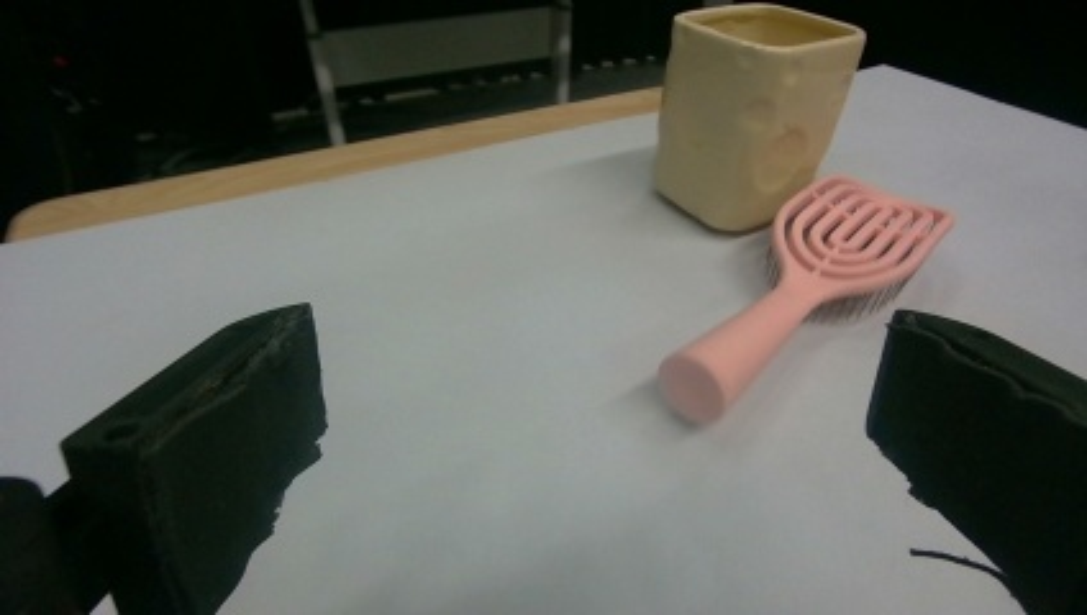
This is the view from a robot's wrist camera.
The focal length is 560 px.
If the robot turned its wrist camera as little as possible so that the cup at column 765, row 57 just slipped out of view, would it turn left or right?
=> left
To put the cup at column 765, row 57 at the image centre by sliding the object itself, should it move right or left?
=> left
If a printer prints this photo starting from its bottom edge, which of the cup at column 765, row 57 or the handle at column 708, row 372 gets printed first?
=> the handle
